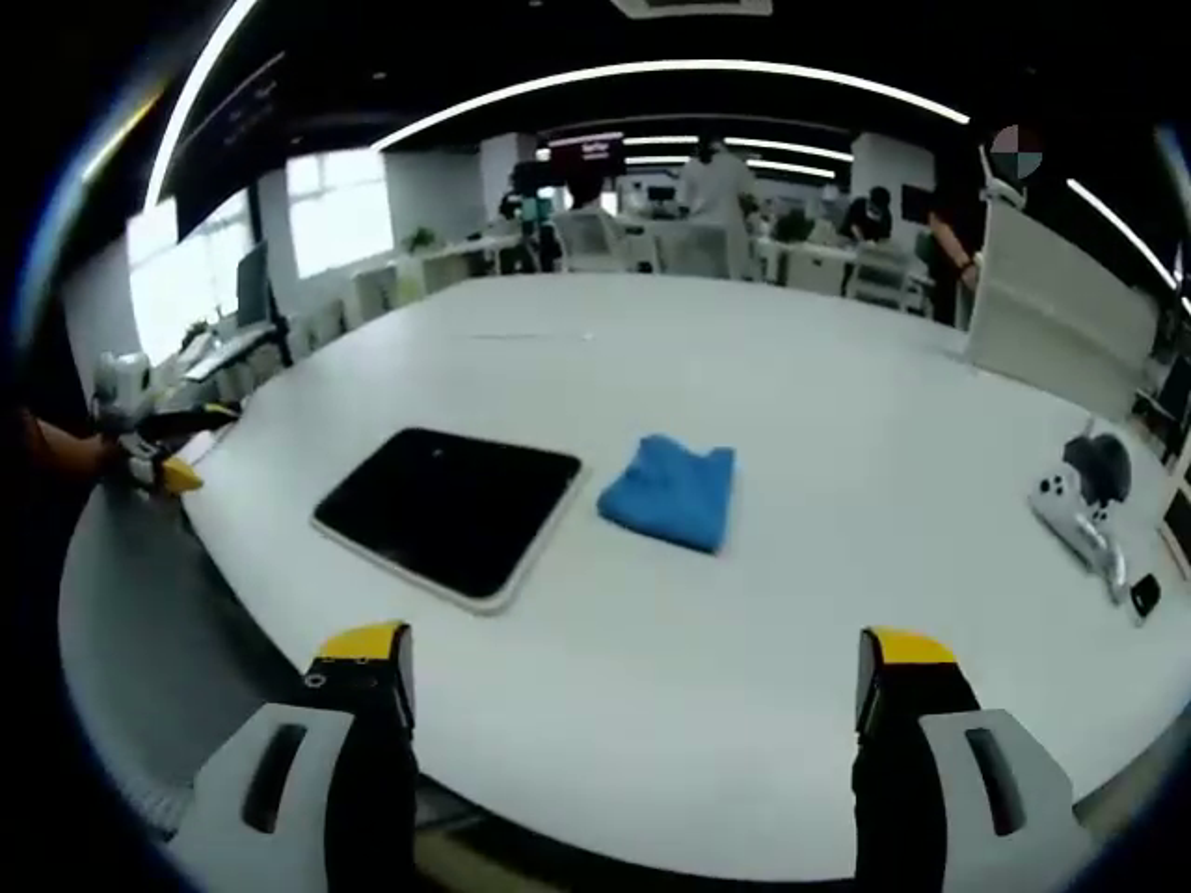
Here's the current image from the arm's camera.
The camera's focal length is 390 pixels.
* **estimated width of the blue cleaning cloth at pixel (672, 493):** 8.6 cm
* **the blue cleaning cloth at pixel (672, 493) distance from lens:** 28.1 cm
